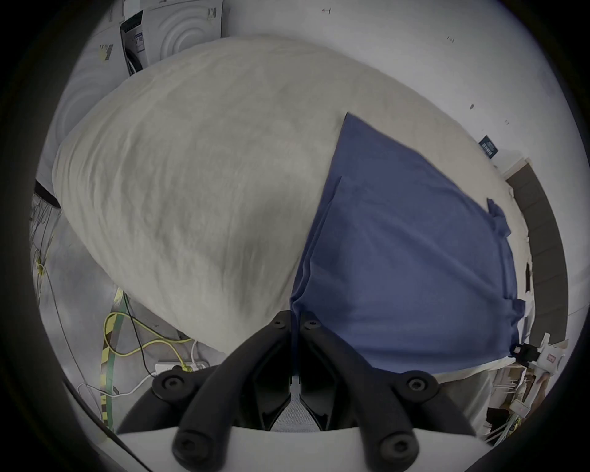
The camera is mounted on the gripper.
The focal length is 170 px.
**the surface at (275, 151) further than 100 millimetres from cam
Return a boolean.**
true

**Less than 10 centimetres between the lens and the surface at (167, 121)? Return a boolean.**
false

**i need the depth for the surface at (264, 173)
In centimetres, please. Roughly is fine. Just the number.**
16

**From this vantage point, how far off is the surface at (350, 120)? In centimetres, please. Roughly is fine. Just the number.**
22

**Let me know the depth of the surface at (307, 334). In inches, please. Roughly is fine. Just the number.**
3

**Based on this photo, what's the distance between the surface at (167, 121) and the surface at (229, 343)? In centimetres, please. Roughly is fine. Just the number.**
29

